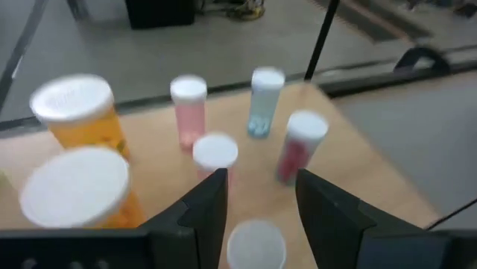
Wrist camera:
Which direction, as seen by the camera, would carry the pink bottle located at <188, 85> away from the round white cap located at <73, 99> rather than toward it: right or left?
right
In the camera's view, shifting the gripper which way, right or left, would narrow the sideways gap to the round white cap located at <73, 99>?
left
Looking through the wrist camera, on which side of the gripper would you not find the pink bottle located at <188, 85>: left or right?
right
